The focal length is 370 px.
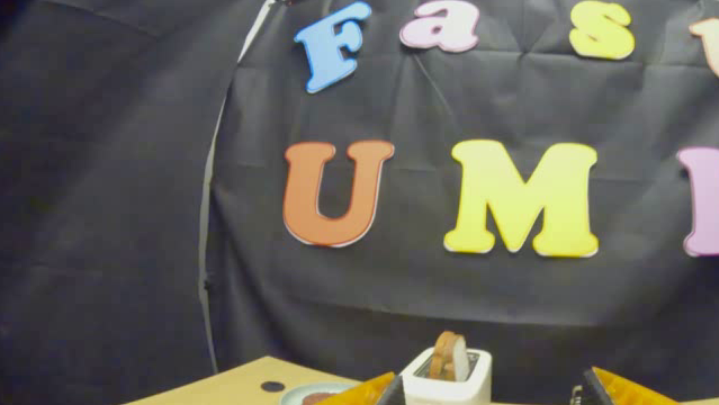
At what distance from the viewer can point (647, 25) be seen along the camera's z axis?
28.53 inches

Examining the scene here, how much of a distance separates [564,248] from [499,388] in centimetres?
39.6

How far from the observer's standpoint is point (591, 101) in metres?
0.76

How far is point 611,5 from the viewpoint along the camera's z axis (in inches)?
31.12

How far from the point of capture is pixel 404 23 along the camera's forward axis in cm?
109.3

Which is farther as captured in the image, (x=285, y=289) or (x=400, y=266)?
(x=285, y=289)

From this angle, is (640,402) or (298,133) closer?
(640,402)

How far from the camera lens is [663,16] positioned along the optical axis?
2.314 feet

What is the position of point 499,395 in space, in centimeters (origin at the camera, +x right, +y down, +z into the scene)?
(27.8, 49.4, 67.2)

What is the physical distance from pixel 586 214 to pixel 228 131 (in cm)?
116.9

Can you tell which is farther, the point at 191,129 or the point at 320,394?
the point at 191,129

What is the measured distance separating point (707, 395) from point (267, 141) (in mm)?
1495

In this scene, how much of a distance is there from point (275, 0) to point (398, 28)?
2.706 feet

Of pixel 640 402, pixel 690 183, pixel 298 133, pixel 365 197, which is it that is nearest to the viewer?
pixel 640 402

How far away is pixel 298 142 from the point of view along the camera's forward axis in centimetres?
113.3

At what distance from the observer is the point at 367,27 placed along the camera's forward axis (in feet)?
3.81

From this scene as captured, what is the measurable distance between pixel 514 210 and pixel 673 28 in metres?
0.84

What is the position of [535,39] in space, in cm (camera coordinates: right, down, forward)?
(44.3, -54.6, 86.7)

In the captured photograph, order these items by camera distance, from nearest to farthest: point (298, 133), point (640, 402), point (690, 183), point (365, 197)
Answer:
point (640, 402)
point (690, 183)
point (365, 197)
point (298, 133)

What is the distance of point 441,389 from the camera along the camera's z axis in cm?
42.7

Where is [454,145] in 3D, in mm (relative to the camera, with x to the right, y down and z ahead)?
(226, -163, 883)

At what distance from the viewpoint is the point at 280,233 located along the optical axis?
1.06 metres

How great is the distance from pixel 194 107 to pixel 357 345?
1.04 m
